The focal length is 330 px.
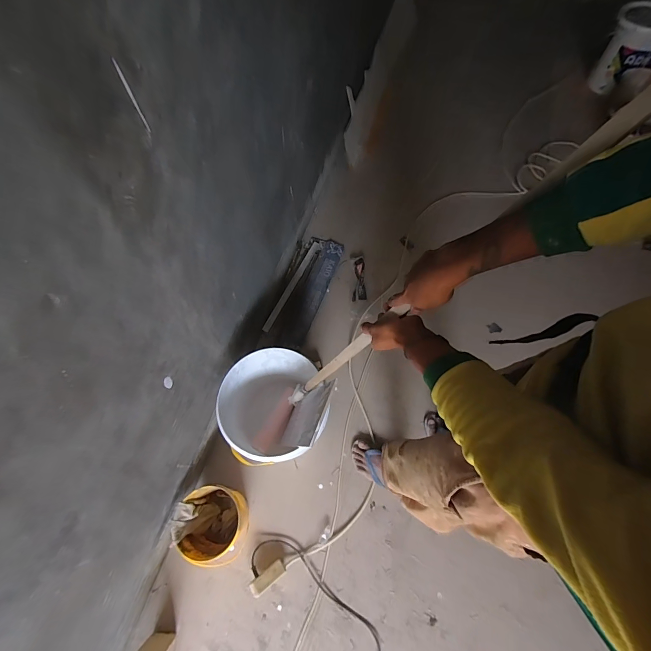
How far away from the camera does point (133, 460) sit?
72.6 centimetres

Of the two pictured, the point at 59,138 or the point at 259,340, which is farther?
the point at 259,340

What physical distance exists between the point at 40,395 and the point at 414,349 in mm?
531

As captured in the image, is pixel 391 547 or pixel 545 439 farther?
pixel 391 547

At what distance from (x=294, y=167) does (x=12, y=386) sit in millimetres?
1112

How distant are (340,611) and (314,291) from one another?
3.656ft

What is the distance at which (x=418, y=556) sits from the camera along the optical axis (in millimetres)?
1061

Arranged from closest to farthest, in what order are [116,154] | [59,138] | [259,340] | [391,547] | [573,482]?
[573,482] → [59,138] → [116,154] → [391,547] → [259,340]

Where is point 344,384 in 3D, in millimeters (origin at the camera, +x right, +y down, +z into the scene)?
(71, 225, 1265)

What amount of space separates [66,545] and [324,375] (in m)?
0.576

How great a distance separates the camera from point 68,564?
618mm

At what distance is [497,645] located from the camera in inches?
38.79

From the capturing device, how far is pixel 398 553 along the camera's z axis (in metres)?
1.067

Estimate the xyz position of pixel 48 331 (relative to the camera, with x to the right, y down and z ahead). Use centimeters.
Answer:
(-37.6, 0.9, 45.3)

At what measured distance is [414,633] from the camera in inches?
38.88

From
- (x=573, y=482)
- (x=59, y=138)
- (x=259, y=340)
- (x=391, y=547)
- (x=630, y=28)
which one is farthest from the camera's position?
(x=630, y=28)

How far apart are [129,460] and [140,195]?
21.27 inches

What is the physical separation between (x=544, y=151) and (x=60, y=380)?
2.189 m

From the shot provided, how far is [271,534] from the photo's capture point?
107.7 centimetres

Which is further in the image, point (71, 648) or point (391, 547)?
point (391, 547)

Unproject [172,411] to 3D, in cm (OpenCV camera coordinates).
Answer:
(-38.7, 21.9, 84.5)

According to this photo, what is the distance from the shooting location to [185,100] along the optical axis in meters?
0.583

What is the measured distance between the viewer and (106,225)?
498mm
